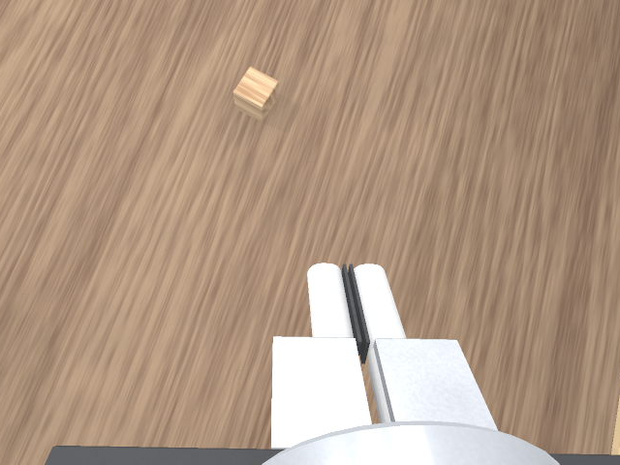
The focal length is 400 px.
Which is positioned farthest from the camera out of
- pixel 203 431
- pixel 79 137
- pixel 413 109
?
pixel 413 109

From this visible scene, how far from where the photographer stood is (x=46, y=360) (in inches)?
12.27

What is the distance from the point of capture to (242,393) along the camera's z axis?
0.326m

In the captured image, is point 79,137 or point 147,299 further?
point 79,137

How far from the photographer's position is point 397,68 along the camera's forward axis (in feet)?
1.327

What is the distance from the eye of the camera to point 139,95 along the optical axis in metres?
0.368

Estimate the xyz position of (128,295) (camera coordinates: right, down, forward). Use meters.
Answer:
(-0.157, 0.055, 0.330)

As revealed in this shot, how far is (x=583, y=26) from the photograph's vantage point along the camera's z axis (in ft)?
1.439

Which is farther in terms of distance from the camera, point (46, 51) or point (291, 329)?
point (46, 51)

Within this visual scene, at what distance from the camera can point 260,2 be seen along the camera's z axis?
1.321 ft

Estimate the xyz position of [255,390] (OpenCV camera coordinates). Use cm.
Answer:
(-4.6, 13.1, 32.7)

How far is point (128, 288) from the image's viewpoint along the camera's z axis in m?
0.331

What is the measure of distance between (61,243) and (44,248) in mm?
15

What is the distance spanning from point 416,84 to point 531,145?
0.124 m

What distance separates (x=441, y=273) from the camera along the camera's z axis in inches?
14.43

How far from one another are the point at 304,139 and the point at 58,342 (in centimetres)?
27.9

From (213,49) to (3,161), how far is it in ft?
0.726
